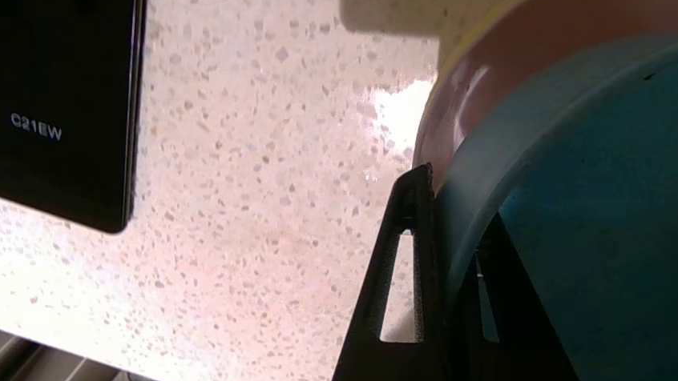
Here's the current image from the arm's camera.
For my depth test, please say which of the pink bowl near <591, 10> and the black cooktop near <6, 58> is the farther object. black cooktop
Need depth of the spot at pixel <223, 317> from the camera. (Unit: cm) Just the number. 27.0
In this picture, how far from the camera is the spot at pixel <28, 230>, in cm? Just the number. 26.7
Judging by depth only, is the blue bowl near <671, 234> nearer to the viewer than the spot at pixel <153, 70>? Yep
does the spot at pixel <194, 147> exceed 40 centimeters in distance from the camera Nope
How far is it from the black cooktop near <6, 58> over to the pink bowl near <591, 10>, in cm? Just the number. 21.5
